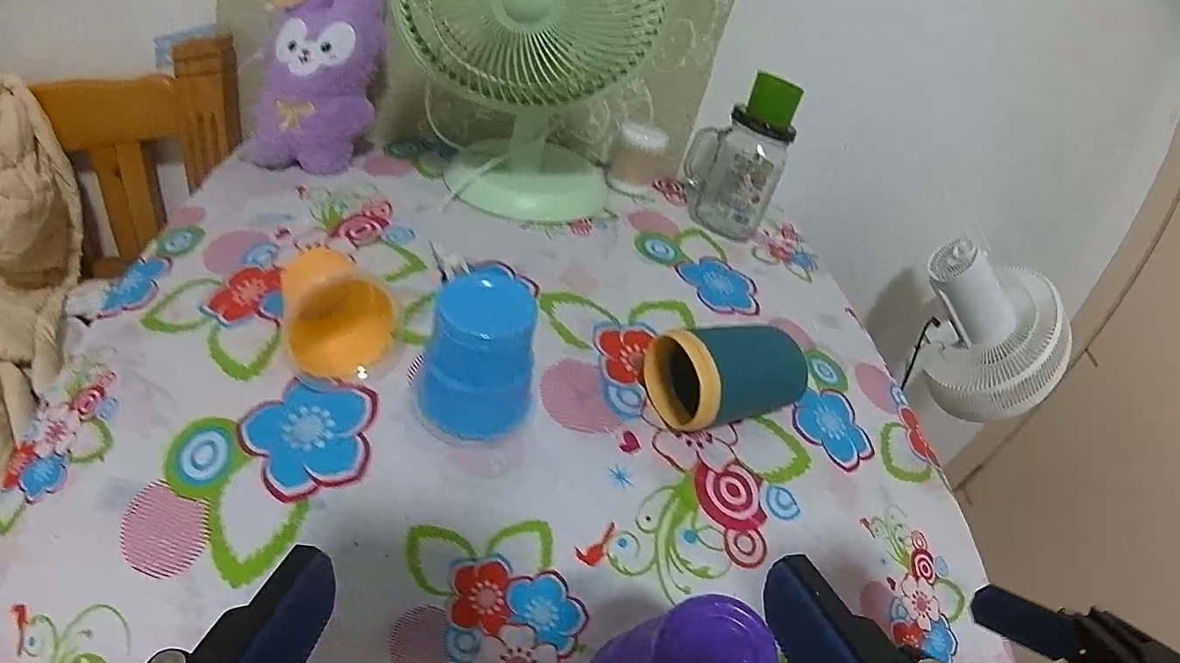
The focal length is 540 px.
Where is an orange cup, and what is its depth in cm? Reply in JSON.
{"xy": [342, 314], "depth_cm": 36.2}
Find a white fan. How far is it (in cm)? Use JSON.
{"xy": [1009, 358], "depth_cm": 57.2}
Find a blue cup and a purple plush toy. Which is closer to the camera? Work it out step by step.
Blue cup: at (478, 362), depth: about 26.9 cm
Purple plush toy: at (327, 50), depth: about 42.7 cm
Depths: 26.9 < 42.7
Closer: blue cup
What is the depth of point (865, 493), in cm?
34.4
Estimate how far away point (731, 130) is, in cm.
49.3
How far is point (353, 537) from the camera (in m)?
0.260
